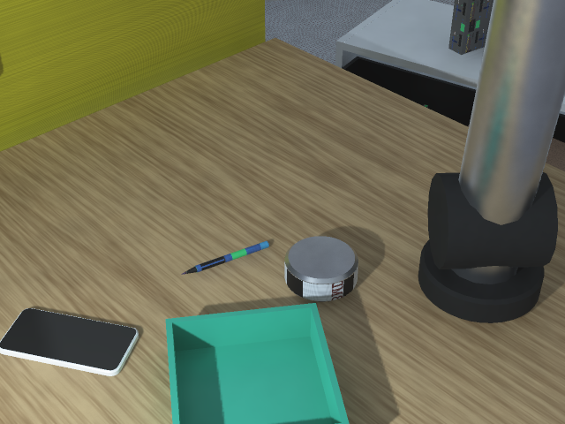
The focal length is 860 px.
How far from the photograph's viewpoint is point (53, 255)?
3.438 feet

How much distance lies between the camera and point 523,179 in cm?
85.8

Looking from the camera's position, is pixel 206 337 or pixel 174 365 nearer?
pixel 174 365

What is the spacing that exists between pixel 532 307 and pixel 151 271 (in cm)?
44.2

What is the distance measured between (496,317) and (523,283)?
5.0 centimetres

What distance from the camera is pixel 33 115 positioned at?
4.256ft

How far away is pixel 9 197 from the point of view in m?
1.146

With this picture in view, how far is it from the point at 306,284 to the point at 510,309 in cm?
22.4

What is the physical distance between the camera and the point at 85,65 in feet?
4.344

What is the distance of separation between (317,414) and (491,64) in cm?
37.4

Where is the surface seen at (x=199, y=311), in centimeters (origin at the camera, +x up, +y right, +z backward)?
(-11.2, -9.4, -96.9)

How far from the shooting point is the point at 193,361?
35.56 inches

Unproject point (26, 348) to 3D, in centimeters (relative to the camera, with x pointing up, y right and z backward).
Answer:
(-14.6, -27.5, -91.1)

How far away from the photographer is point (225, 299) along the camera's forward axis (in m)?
0.985

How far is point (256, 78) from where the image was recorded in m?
1.413

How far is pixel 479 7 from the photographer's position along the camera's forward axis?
164.3 centimetres

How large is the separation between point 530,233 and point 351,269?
0.199m

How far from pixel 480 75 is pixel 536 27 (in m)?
0.092

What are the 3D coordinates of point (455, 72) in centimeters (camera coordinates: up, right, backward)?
(26.2, 32.6, -162.4)
